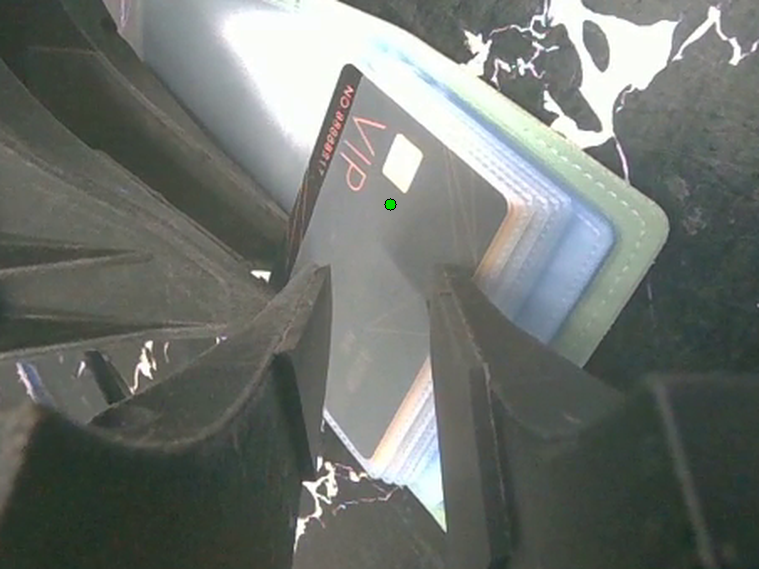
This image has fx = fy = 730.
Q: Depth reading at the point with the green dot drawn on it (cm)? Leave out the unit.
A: 16.5
